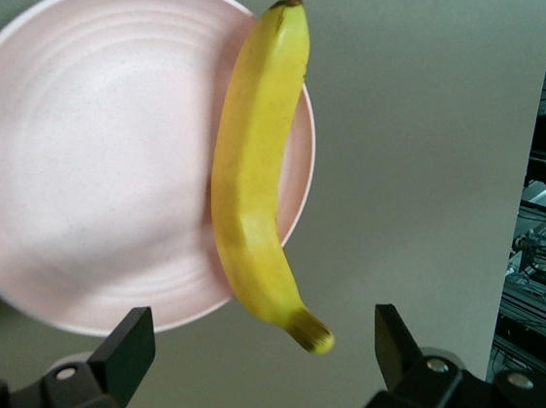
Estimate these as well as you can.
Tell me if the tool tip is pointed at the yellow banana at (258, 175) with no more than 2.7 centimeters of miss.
No
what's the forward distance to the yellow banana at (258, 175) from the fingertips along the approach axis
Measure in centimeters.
Roughly 5.5 centimeters
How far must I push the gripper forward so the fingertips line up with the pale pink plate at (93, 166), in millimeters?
Roughly 38 millimeters
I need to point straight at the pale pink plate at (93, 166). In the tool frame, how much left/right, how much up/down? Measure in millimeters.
90 millimeters to the left and 61 millimeters up
